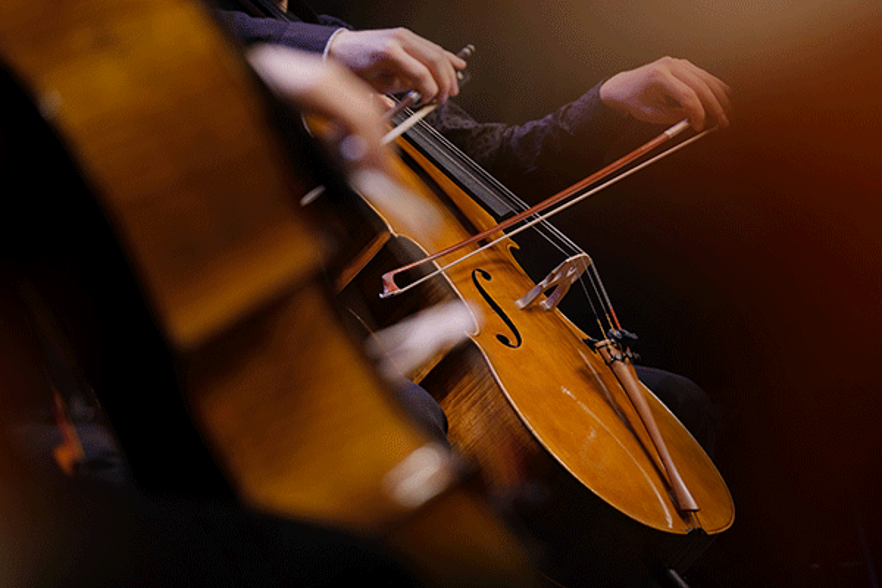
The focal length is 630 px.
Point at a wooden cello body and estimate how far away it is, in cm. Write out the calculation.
Position in the image: (538, 400)
Edge pixels: (402, 140), (671, 572)
Size in the image = √((671 - 402)² + (572 - 140)²) = 509 px
Physical size ≈ 71.5 cm
Distance = focal length × physical size / size in the image = 630 × 71.5 / 509 = 88.5 cm
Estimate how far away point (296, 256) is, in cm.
45.3
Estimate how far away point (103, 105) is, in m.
0.426
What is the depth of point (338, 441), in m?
0.462
